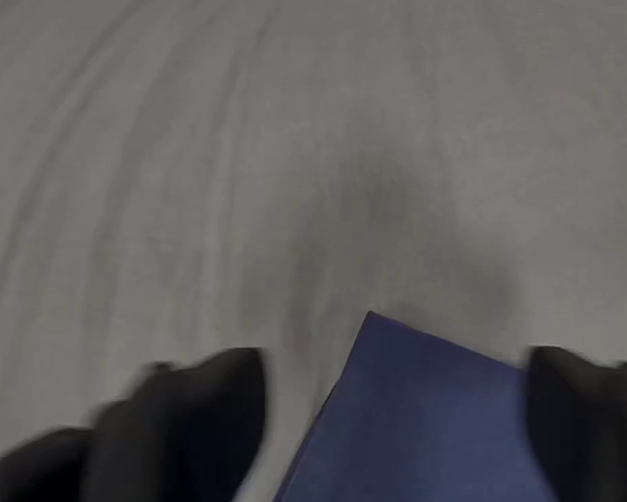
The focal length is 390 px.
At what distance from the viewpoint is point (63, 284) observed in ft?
0.709

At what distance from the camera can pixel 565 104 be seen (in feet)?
0.684

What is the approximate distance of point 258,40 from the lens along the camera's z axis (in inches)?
11.30

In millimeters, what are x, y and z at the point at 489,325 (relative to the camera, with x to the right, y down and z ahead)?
(79, 37, 165)

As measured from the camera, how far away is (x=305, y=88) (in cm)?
25.0

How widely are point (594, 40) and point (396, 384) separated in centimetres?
31.4

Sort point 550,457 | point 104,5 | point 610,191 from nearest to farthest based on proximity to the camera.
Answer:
1. point 550,457
2. point 610,191
3. point 104,5

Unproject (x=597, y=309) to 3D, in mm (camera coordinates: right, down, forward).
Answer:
(136, 35, 155)

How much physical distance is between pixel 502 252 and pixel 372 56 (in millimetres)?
173

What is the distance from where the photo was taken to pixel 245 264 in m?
0.200

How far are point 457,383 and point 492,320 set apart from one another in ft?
0.112

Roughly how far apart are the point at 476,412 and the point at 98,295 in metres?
0.206

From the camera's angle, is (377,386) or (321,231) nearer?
(377,386)

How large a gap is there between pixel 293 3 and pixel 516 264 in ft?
0.984

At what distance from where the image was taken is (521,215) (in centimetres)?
18.3

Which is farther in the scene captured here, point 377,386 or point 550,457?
point 377,386

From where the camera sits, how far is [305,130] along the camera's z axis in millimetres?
232

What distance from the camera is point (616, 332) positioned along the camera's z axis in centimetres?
14.8

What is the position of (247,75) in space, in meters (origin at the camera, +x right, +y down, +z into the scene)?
(-0.053, -0.127, 0.268)

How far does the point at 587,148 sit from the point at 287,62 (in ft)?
0.727

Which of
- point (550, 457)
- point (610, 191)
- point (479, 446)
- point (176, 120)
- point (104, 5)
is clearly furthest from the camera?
point (104, 5)

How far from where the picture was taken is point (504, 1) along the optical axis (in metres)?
0.270

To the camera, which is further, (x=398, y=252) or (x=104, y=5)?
(x=104, y=5)
